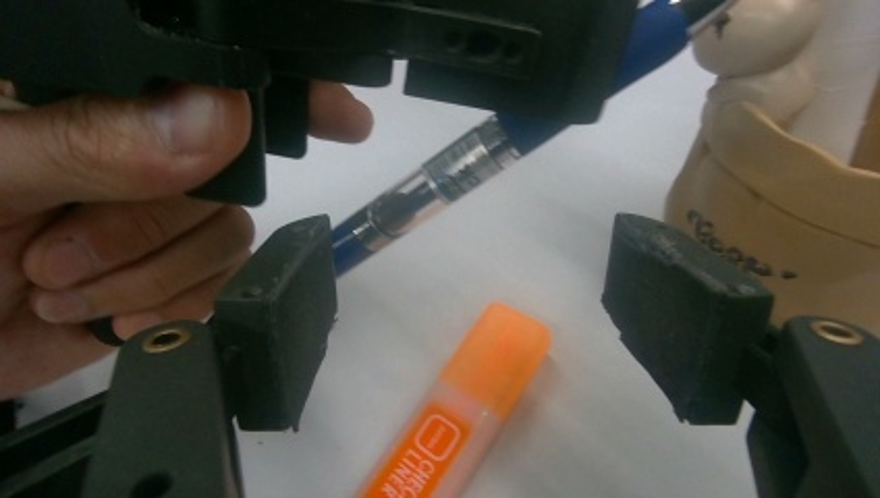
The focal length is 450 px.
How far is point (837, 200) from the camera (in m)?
0.103
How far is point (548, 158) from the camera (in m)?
0.238
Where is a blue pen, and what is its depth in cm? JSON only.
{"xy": [509, 135], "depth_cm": 8.5}
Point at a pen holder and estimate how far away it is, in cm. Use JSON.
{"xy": [775, 198], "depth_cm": 11.6}
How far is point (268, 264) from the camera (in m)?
0.086
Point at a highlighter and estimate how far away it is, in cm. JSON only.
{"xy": [432, 459], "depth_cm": 13.7}
